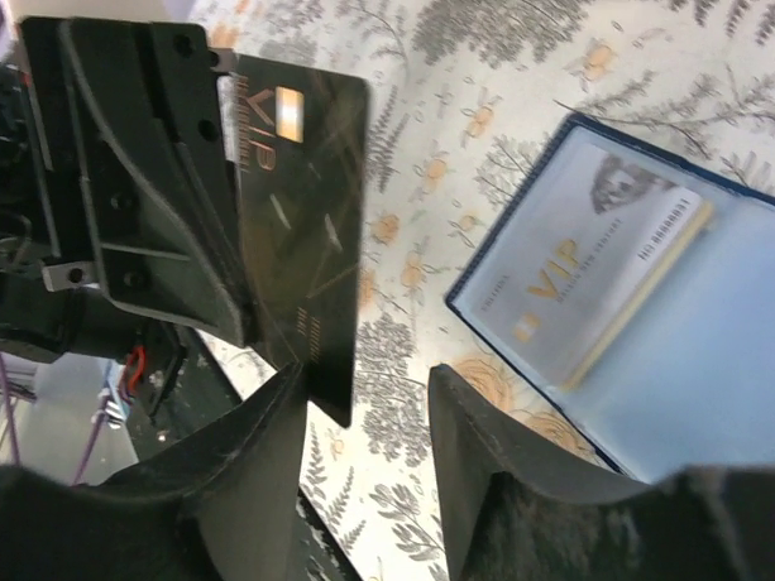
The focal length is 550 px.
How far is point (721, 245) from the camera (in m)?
0.176
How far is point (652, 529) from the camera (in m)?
0.035
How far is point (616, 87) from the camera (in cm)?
23.1
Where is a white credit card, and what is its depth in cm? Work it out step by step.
Location: (601, 229)
Endpoints: (504, 347), (645, 170)
Size in pixels = √((645 - 504)² + (347 - 170)²) = 226 px
Real size ≈ 8.6 cm
Depth = focal length · real size / size in pixels = 550 · 8.6 / 226 = 20.9 cm
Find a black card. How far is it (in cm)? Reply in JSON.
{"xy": [300, 104], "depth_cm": 12.0}
